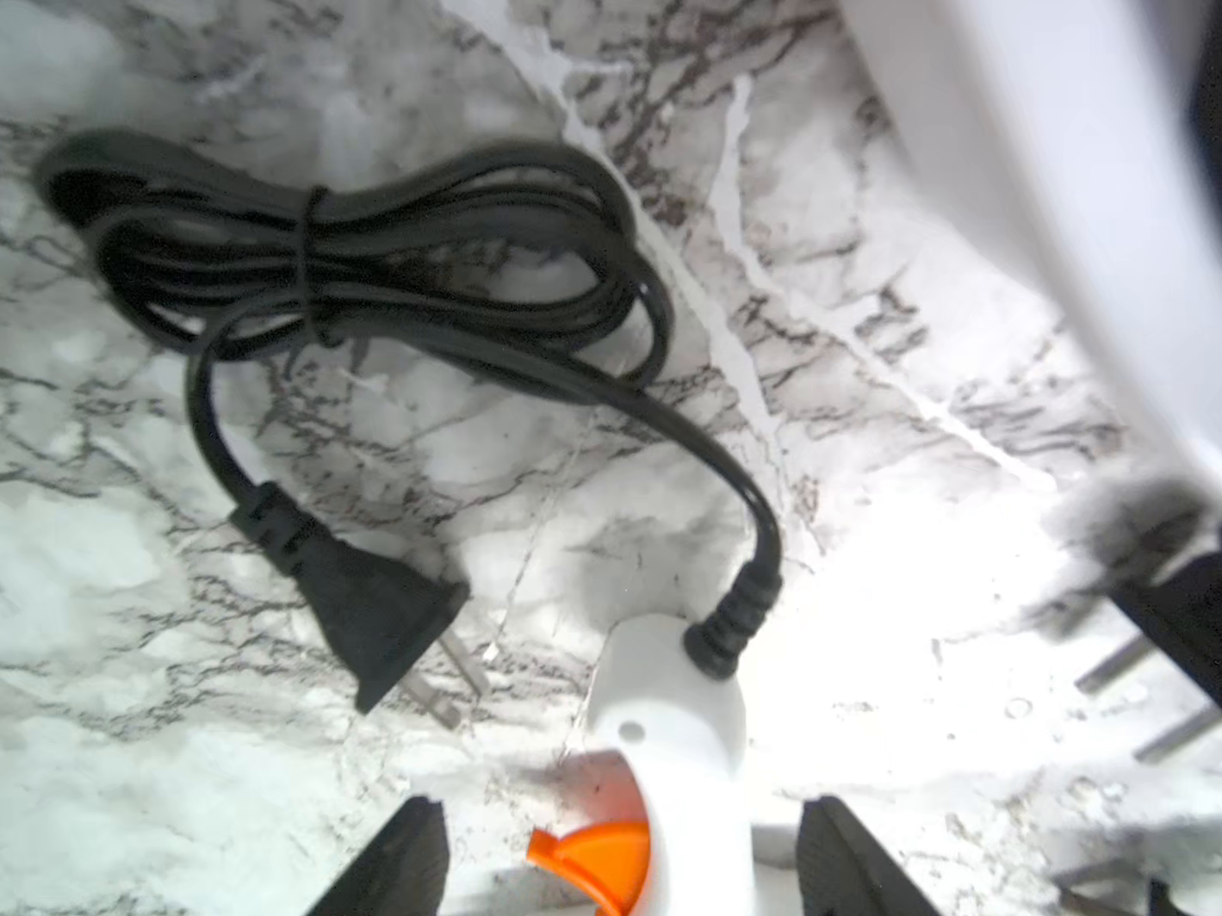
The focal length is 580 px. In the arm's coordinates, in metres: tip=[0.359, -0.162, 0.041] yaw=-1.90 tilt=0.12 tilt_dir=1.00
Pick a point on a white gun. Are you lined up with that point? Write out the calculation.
White gun: at (671, 759)
Spot straight below the gripper: (618, 764)
Offset right in the picture ~ 0.009 m
Offset up in the picture ~ 0.003 m
Picture right, in the arm's axes = (cos(yaw), sin(yaw)) = (cos(-1.90), sin(-1.90)) = (-0.323, -0.946)
Picture up, in the arm's axes = (-sin(yaw), cos(yaw)) = (0.946, -0.323)
Move = offset right * picture right + offset up * picture up = 0.009 * (-0.323, -0.946) + 0.003 * (0.946, -0.323) = (0.000, -0.009) m
Goal = tip + move = (0.359, -0.162) + (0.000, -0.009) = (0.359, -0.171) m
Distance to move = sqrt(0.000**2 + (-0.009)**2) = 0.009 m
Lined up (within 0.02 m)? 0.009 < 0.02, so yes
